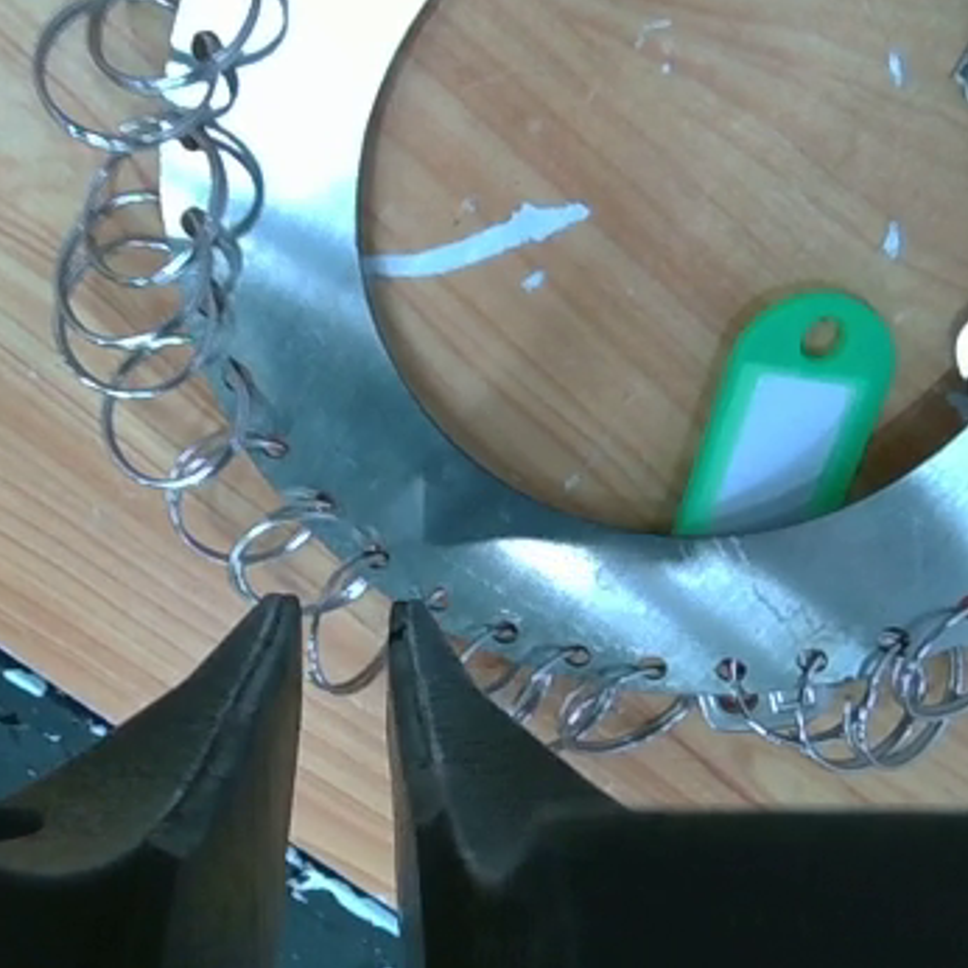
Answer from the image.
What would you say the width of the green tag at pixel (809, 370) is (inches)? 0.8 in
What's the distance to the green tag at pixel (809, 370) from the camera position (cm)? 14.7 cm
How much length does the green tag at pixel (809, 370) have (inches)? 1.4 in
